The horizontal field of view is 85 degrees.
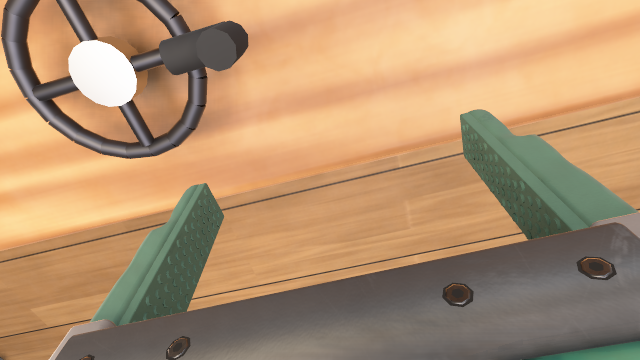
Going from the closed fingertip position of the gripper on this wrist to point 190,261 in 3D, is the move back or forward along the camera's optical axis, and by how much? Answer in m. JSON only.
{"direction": "back", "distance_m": 0.025}

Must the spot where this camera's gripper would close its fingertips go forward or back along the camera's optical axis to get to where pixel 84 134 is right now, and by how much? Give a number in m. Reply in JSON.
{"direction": "forward", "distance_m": 0.084}

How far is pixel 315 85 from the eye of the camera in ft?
0.838

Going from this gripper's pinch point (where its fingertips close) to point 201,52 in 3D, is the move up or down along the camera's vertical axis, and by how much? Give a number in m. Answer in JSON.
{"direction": "up", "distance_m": 0.051}

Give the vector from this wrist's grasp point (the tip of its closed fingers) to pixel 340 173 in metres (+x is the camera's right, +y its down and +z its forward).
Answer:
(0.063, -0.017, 1.001)

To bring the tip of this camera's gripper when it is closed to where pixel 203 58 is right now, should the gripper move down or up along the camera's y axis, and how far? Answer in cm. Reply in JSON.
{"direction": "up", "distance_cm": 4.9}

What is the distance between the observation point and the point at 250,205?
1.218 meters

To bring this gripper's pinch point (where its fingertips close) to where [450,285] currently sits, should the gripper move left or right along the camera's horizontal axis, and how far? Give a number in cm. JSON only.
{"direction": "right", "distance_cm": 1.7}

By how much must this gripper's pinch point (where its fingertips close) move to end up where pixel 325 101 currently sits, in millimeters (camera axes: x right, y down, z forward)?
(-1, -54, 109)

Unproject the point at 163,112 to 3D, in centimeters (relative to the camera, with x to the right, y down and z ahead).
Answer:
(-12.0, -5.2, 26.6)

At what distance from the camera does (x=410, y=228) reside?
127.0 centimetres

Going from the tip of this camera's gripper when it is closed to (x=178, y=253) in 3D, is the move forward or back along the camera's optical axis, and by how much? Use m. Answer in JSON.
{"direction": "back", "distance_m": 0.031}

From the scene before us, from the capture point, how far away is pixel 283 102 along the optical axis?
26.2 centimetres

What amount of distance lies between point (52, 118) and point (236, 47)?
0.524 ft

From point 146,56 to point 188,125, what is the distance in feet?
0.155

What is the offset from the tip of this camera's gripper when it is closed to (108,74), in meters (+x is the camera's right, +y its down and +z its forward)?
(-0.134, -0.060, 0.059)

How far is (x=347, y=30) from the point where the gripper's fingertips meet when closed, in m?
0.129

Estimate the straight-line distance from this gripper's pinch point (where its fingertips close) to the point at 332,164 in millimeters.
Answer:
137

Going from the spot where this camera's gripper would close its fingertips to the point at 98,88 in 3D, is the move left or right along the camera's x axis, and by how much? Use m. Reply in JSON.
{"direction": "left", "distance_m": 0.143}

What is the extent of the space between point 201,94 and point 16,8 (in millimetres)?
107
